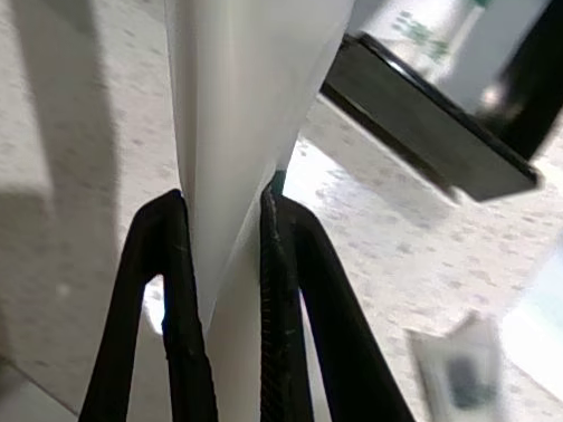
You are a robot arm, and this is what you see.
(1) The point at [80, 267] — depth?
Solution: 28.3 centimeters
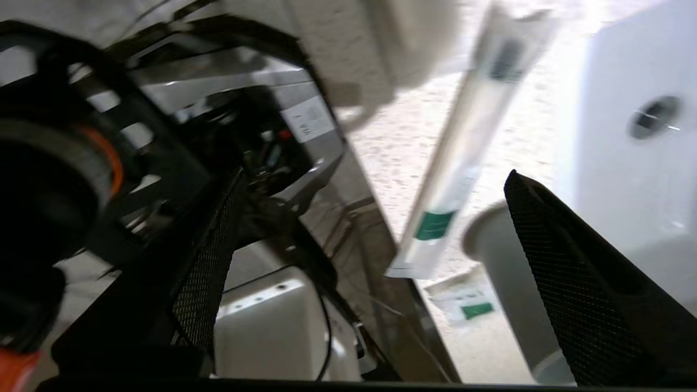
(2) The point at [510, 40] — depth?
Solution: 19.0 centimeters
